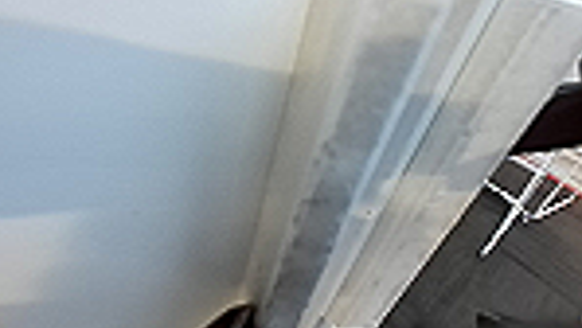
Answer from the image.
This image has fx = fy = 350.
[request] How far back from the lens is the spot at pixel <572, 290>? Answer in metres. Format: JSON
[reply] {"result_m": 1.53}
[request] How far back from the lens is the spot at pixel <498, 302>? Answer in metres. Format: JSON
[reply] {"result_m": 1.41}
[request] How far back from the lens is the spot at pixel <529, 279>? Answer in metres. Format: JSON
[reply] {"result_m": 1.54}
